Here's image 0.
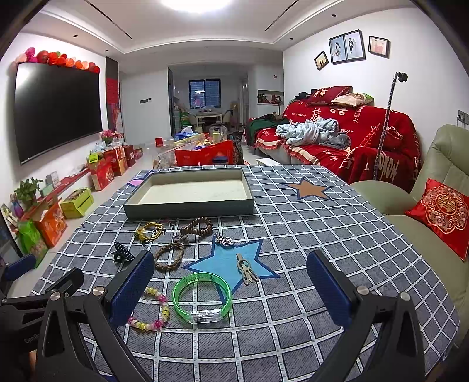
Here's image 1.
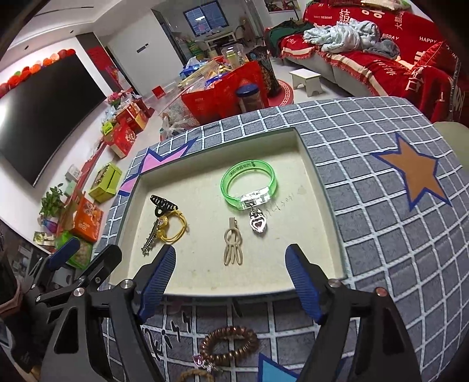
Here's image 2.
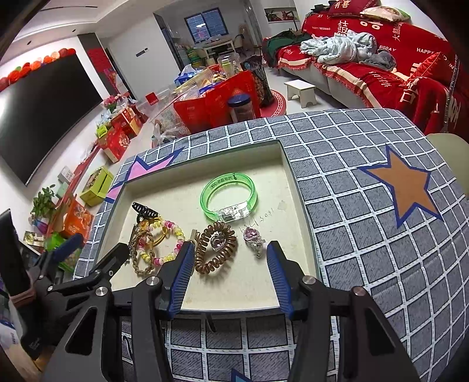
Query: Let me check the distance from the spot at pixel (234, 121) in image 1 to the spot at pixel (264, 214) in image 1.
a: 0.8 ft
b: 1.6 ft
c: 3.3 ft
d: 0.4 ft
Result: a: 0.8 ft
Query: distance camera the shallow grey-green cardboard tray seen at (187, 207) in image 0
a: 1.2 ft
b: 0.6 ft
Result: a: 1.2 ft
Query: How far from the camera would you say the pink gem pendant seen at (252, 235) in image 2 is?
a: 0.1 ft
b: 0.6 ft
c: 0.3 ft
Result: b: 0.6 ft
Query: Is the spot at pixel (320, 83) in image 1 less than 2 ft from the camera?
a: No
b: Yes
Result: a: No
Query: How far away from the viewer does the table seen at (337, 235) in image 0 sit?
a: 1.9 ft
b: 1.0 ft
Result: b: 1.0 ft
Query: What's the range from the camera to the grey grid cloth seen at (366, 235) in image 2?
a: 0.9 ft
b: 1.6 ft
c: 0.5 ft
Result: c: 0.5 ft
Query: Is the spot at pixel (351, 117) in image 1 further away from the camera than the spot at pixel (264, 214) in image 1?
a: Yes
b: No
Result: a: Yes
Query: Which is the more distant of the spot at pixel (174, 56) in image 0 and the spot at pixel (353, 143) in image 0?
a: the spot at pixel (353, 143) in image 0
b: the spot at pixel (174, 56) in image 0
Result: b: the spot at pixel (174, 56) in image 0
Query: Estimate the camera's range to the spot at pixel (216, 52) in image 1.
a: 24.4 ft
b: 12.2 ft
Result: b: 12.2 ft
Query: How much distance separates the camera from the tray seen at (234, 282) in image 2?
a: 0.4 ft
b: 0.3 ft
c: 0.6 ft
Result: c: 0.6 ft
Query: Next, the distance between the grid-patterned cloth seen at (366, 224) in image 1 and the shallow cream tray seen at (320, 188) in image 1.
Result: 0.2 ft
